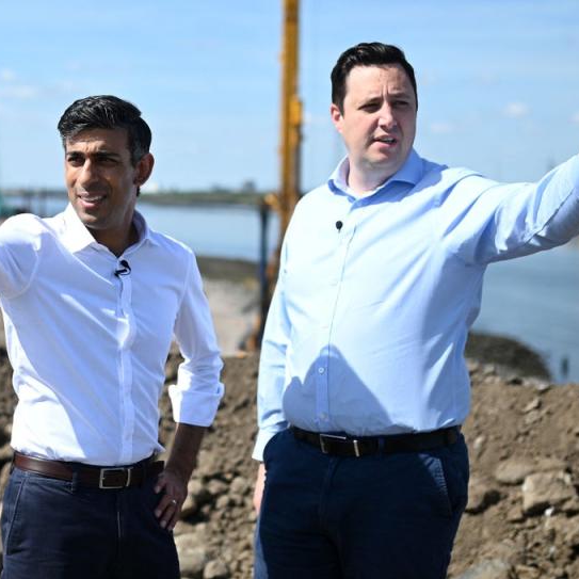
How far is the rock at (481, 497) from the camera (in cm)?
544.1
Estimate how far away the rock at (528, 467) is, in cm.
555.5
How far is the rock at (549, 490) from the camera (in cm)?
527.7
